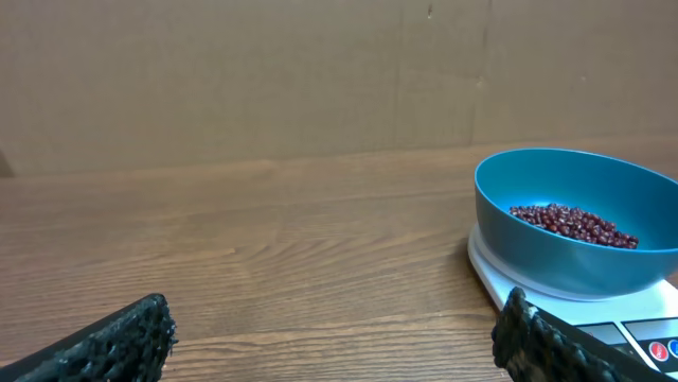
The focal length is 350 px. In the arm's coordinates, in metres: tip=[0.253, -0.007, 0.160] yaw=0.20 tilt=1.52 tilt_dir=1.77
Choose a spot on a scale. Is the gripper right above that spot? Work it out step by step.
Scale: at (631, 319)
Where the gripper would land: below the picture
Offset right in the picture ≈ 0.230 m
Offset up in the picture ≈ 0.122 m
Picture right, in the arm's axes = (cos(yaw), sin(yaw)) = (cos(0.20), sin(0.20)) = (0.980, 0.199)
Picture up, in the arm's axes = (-sin(yaw), cos(yaw)) = (-0.199, 0.980)
Move = offset right × picture right + offset up × picture up = 0.230 × (0.980, 0.199) + 0.122 × (-0.199, 0.980) = (0.201, 0.165) m
New position = tip + move = (0.253, -0.007) + (0.201, 0.165) = (0.454, 0.158) m
Length of the move = √(0.201² + 0.165²) = 0.260 m
Lined up (within 0.02 m)? 0.260 ≥ 0.02, so no
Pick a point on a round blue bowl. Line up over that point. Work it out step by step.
Round blue bowl: at (525, 176)
Where the gripper would land: below the picture
Offset right in the picture ≈ 0.200 m
Offset up in the picture ≈ 0.266 m
Picture right, in the arm's axes = (cos(yaw), sin(yaw)) = (cos(0.20), sin(0.20)) = (0.980, 0.199)
Picture up, in the arm's axes = (-sin(yaw), cos(yaw)) = (-0.199, 0.980)
Move = offset right × picture right + offset up × picture up = 0.200 × (0.980, 0.199) + 0.266 × (-0.199, 0.980) = (0.143, 0.300) m
New position = tip + move = (0.253, -0.007) + (0.143, 0.300) = (0.396, 0.293) m
Length of the move = √(0.143² + 0.300²) = 0.332 m
Already lined up (within 0.02 m)? 0.332 ≥ 0.02, so no
